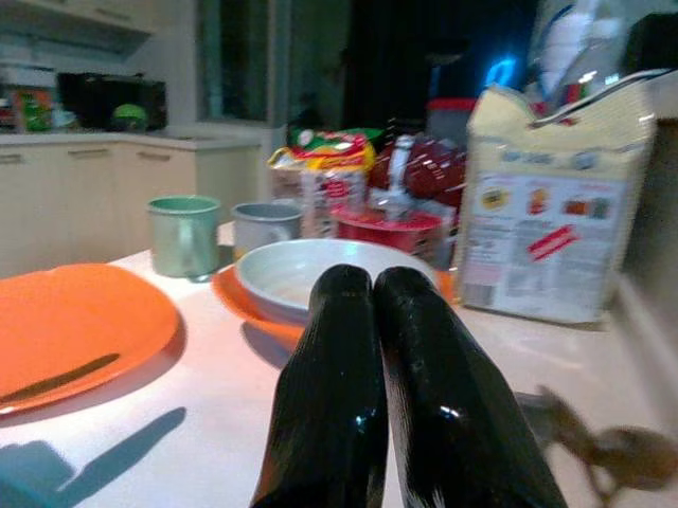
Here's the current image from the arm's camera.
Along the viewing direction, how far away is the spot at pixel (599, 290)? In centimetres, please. 40.0 centimetres
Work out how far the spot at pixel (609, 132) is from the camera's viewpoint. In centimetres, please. 38.6 centimetres
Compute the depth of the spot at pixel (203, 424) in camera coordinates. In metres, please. 0.268 metres
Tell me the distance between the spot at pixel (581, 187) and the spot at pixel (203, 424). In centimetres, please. 36.2 centimetres
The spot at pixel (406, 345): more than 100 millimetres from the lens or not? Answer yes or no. no
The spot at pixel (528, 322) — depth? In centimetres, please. 42.9 centimetres
